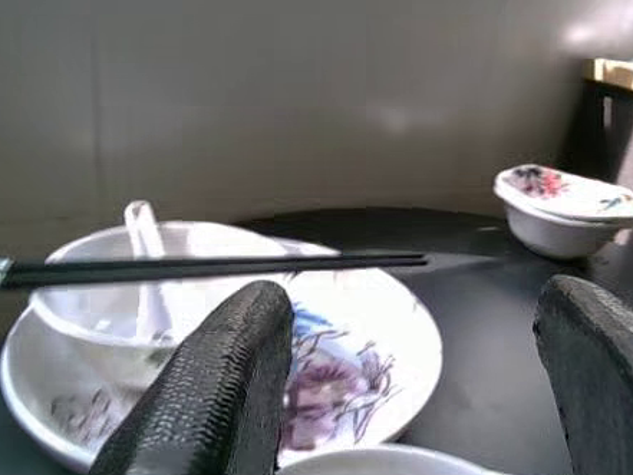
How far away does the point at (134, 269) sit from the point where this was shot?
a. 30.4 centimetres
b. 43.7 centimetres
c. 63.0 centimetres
a.
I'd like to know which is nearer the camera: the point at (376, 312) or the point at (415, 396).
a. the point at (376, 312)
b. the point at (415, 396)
b.
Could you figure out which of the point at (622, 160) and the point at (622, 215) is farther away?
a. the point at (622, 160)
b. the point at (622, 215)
a.
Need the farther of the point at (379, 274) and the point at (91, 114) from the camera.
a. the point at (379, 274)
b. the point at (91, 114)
b.
